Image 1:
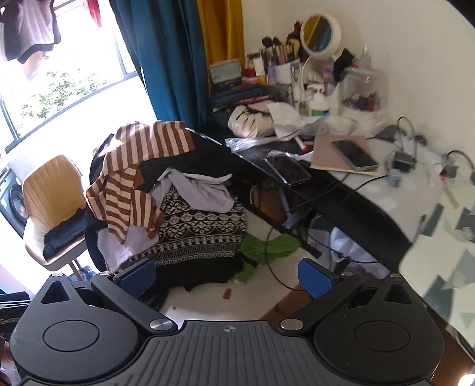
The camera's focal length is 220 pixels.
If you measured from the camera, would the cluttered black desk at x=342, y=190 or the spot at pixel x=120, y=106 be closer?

The cluttered black desk at x=342, y=190

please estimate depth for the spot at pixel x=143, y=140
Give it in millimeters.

631mm

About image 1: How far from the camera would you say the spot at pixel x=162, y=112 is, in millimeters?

973mm

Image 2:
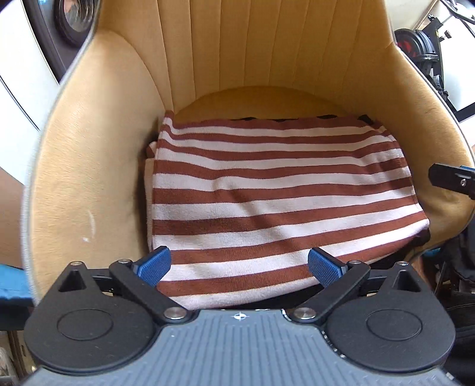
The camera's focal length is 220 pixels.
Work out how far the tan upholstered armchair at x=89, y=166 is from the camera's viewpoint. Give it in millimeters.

145mm

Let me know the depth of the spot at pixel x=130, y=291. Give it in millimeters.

70mm

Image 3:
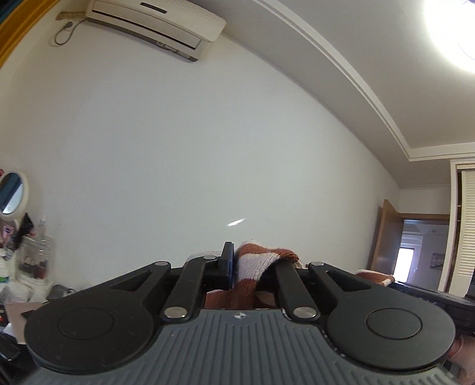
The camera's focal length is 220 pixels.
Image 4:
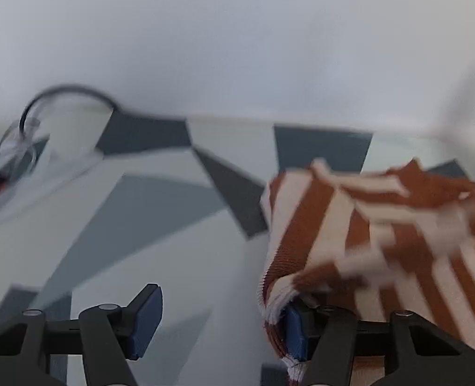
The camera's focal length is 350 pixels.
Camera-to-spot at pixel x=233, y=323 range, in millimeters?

182mm

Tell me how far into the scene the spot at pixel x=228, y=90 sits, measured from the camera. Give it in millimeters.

371mm

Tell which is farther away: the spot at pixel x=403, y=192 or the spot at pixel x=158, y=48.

The spot at pixel x=158, y=48

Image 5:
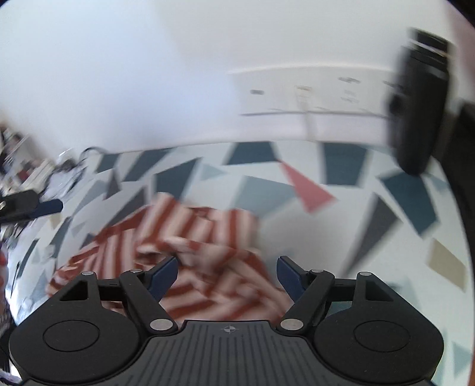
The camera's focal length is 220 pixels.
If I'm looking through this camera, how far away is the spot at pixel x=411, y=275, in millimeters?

202mm

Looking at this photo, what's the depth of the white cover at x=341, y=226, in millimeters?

279mm

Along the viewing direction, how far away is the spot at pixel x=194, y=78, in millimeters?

375mm

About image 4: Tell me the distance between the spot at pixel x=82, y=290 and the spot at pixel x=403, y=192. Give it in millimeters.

257mm

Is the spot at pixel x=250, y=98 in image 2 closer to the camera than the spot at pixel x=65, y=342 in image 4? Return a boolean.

False

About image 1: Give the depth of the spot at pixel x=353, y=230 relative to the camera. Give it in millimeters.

439mm

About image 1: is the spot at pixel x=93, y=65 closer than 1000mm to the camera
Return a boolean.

False

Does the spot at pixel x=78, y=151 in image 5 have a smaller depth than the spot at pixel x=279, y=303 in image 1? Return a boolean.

False

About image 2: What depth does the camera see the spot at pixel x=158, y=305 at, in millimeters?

63mm

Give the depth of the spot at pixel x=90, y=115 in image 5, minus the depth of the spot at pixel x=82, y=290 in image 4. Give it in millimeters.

315mm

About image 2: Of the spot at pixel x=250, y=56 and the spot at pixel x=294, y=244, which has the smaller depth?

The spot at pixel x=294, y=244

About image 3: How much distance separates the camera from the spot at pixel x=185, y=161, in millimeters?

1074mm

